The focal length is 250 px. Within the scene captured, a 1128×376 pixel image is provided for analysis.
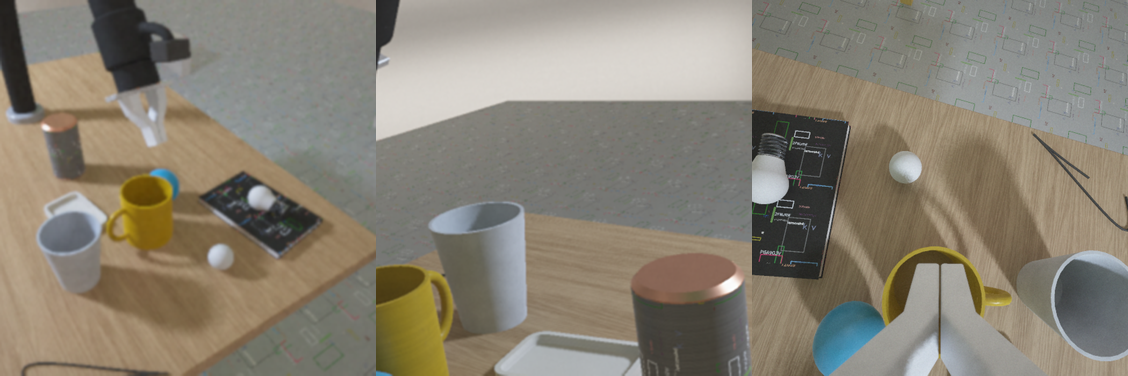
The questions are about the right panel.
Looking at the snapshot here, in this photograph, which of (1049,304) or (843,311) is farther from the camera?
(843,311)

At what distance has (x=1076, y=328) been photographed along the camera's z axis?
0.245 meters

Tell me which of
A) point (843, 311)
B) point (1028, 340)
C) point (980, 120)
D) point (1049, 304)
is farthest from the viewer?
point (980, 120)

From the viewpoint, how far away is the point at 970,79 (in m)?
1.247

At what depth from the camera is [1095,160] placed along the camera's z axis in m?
0.356

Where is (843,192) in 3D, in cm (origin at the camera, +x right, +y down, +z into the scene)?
(-12.0, 0.6, 30.5)

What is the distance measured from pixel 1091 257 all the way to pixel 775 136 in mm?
348

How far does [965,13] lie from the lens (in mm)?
1346

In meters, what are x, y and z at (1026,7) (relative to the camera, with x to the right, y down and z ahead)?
(0.498, -1.033, 1.405)

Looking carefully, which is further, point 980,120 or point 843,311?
point 980,120

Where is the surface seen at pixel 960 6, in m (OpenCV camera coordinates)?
(0.113, -1.003, 1.354)

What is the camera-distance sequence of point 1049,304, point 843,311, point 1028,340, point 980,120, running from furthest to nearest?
point 980,120, point 1028,340, point 843,311, point 1049,304

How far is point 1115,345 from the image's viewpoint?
208 millimetres

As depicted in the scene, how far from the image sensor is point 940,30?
129.9cm

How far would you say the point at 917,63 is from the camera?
123.4 centimetres

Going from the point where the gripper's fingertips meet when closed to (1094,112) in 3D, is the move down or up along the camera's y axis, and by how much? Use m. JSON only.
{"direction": "up", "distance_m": 0.438}

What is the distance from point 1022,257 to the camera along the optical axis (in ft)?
1.017

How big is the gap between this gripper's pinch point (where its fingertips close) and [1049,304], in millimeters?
142

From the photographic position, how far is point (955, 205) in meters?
0.317

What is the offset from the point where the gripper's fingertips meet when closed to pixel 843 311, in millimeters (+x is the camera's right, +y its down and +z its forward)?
(-90, 71, 117)

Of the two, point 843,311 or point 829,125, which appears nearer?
point 843,311

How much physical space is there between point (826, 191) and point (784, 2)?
4.866ft

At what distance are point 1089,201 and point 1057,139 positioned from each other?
0.322 feet

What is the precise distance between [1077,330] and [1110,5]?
77.67 inches

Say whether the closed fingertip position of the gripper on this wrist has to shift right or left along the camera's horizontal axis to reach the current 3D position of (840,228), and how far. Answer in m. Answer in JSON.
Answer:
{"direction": "left", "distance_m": 0.120}

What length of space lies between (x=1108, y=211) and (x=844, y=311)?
35.0cm

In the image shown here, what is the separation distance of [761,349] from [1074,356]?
34.9 centimetres
